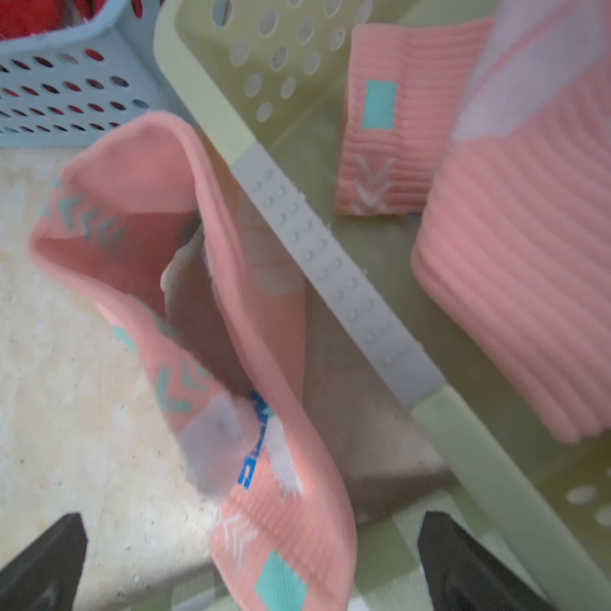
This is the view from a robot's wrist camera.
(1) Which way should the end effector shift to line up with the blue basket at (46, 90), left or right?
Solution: left
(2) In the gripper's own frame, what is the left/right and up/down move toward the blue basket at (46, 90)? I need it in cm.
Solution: 10.9 to the left, then 11.0 up
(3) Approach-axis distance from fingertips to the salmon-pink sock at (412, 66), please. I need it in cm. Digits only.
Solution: 10.5
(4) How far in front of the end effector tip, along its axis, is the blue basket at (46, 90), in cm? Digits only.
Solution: 14.3
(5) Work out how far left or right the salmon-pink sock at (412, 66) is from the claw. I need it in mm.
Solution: 62 to the right
